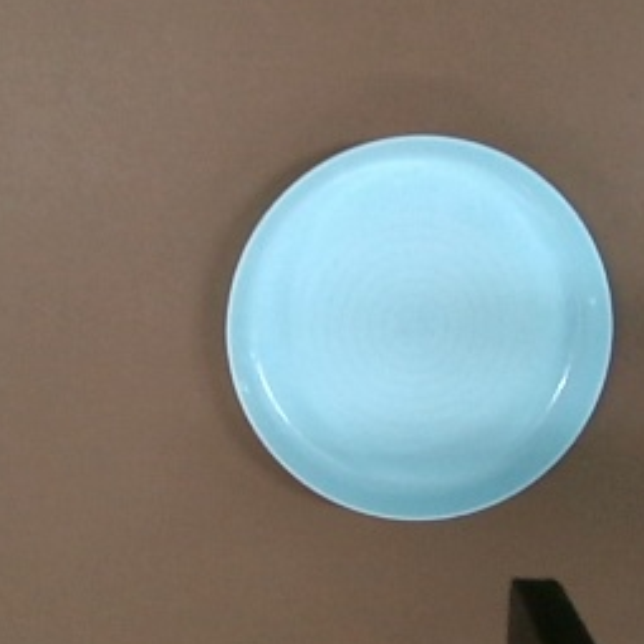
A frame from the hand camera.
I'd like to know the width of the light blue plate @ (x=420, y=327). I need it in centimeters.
18.6 cm
